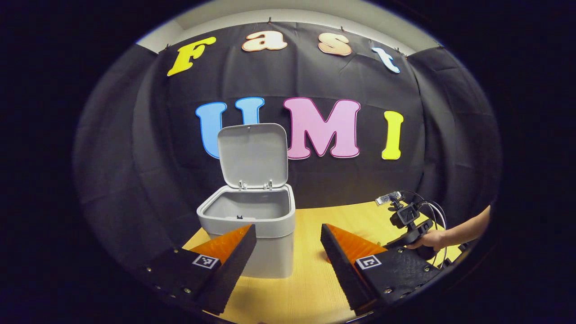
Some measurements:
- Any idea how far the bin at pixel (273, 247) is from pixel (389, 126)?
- Roughly 780 mm
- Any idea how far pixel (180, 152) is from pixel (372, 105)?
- Roughly 1033 mm
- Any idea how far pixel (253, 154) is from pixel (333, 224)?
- Roughly 513 mm
